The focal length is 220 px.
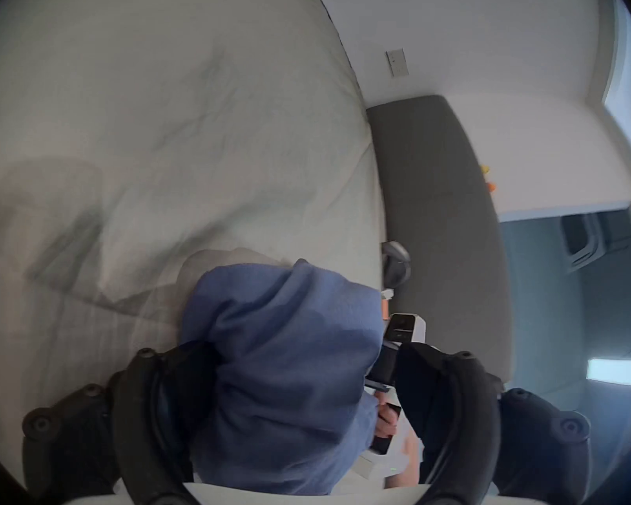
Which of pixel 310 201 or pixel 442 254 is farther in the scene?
pixel 442 254

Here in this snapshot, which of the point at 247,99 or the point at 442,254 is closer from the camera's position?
the point at 247,99

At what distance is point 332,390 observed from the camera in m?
0.080

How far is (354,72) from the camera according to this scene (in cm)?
93.2

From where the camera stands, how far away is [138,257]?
0.215 feet

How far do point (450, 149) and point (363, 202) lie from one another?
72.7 centimetres

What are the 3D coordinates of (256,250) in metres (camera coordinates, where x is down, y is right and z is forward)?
(-0.001, -0.037, 0.135)

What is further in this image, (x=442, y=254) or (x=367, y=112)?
(x=367, y=112)

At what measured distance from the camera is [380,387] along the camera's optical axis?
191 mm

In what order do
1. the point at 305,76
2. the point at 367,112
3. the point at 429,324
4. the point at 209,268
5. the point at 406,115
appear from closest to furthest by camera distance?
the point at 209,268
the point at 305,76
the point at 429,324
the point at 406,115
the point at 367,112

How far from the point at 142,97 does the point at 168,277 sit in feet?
0.265

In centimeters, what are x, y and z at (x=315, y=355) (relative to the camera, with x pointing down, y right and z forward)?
(4.3, 0.0, 8.7)

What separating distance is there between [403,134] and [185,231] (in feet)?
3.937

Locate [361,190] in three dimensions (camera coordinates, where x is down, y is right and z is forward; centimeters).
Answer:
(-14.0, 10.4, 48.6)

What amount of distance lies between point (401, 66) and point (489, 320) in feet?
4.241

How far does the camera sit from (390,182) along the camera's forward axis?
0.937 metres

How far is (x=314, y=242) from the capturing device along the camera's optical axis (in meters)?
0.220

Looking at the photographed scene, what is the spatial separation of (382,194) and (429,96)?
2.508 feet

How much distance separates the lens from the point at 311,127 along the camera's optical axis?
9.47 inches

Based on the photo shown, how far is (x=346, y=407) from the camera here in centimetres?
7.8

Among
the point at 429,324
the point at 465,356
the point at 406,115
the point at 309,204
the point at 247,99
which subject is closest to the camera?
the point at 465,356

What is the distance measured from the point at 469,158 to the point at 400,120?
0.441 meters

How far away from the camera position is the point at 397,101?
3.550 feet
